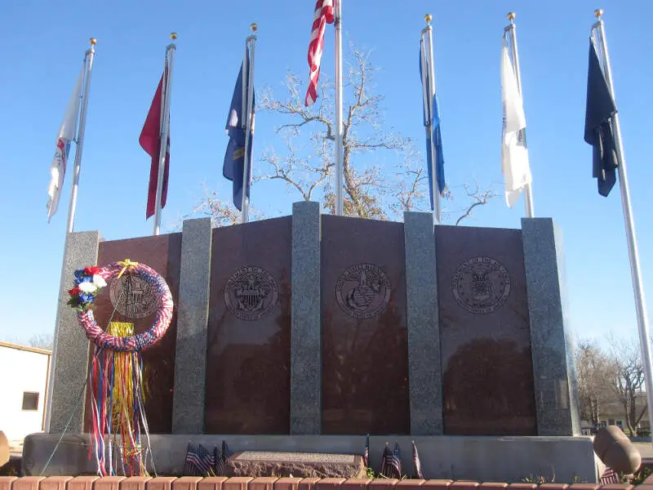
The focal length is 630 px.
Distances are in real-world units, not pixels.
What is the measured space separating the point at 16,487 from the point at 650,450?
62.9ft

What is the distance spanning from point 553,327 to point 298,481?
20.5 feet

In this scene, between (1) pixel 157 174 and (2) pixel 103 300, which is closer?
(2) pixel 103 300

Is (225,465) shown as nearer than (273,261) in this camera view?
Yes

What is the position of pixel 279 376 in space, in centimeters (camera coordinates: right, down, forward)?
(-74, 207, 1002)

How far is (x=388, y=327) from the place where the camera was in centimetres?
994

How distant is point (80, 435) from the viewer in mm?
10102

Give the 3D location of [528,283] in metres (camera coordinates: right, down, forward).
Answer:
(3.15, 0.60, 9.88)

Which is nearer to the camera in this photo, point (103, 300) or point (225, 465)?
point (225, 465)

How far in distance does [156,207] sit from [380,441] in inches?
262

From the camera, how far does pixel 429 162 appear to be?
40.7 ft

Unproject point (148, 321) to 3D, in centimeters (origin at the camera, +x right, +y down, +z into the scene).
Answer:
(-302, 129, 1071)

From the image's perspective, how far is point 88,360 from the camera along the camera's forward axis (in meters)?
10.8

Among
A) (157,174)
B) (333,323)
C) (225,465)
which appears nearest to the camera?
(225,465)

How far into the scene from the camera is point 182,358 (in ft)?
33.9

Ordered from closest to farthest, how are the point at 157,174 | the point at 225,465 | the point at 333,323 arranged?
the point at 225,465, the point at 333,323, the point at 157,174

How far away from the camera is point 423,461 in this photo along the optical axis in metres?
9.19

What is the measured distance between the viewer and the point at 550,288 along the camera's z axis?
9.83 meters

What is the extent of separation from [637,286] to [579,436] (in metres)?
2.89

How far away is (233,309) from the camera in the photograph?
1043 centimetres

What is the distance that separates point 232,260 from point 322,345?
212cm

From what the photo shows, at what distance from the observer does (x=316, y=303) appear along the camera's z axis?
10.0 metres

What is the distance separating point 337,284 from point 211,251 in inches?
90.0
